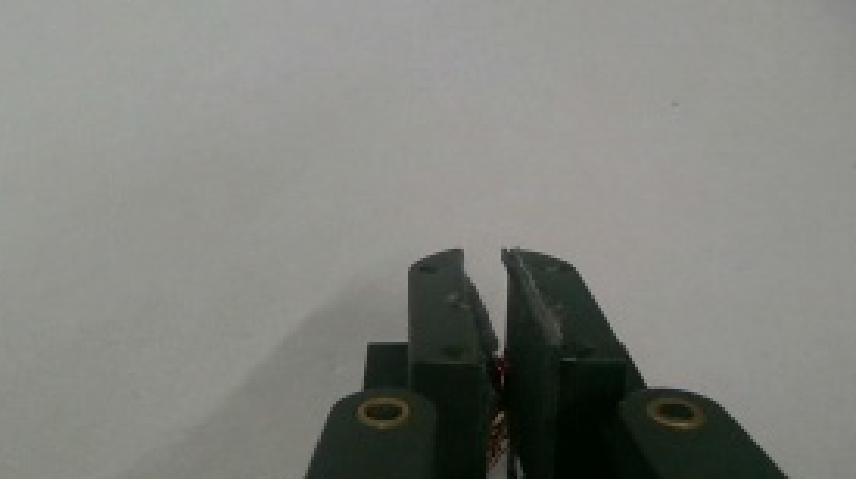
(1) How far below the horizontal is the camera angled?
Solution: 54°
